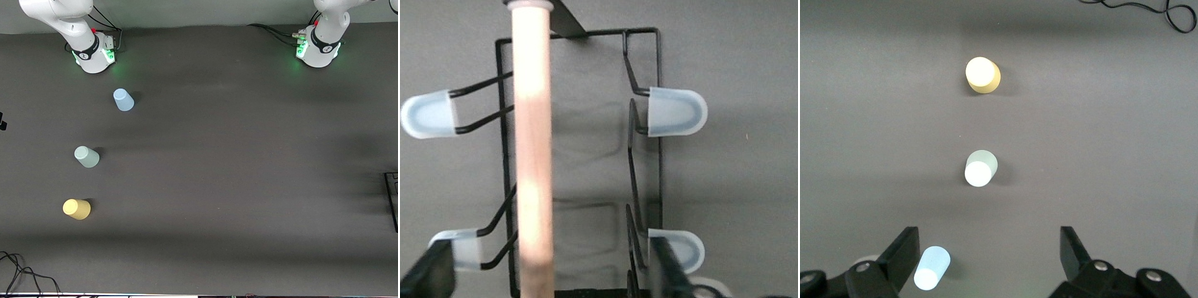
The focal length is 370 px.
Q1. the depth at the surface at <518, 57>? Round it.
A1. 13 cm.

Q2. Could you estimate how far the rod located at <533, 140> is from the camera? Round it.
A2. 13 cm.

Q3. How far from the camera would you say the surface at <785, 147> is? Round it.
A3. 31 cm.

